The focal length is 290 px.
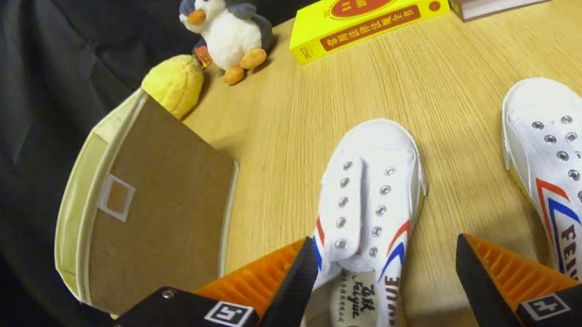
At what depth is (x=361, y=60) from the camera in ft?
1.231

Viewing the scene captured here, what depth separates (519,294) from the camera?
6.7cm

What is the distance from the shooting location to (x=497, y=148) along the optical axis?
19.9 cm

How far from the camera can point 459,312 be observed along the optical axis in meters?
0.156

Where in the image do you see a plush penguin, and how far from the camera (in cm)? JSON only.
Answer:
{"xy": [227, 29], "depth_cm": 48.2}

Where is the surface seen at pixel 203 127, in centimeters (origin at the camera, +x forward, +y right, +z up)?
(53.2, -17.2, 7.2)

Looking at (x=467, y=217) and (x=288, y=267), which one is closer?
(x=288, y=267)

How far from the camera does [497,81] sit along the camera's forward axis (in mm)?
229

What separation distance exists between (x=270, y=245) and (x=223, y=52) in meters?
0.412

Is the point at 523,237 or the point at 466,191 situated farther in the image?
the point at 466,191

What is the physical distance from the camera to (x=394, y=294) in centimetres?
15.5

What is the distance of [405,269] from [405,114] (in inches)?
7.09

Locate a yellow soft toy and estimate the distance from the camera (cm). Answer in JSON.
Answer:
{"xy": [175, 84], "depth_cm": 54.1}

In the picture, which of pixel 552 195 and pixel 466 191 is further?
pixel 466 191

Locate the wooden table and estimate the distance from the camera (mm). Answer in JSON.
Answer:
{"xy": [459, 88], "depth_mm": 255}

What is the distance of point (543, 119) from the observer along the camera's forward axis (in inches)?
5.64

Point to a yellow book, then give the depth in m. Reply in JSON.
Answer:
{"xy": [367, 14], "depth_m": 0.372}

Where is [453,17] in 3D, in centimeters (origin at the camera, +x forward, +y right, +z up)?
(31.9, 22.8, 24.9)

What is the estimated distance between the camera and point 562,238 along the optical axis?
0.341 feet

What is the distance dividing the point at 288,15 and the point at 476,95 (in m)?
0.651

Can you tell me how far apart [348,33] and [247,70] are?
24.6 centimetres

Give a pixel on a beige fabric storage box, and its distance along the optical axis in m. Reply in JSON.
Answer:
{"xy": [144, 211], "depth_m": 0.248}
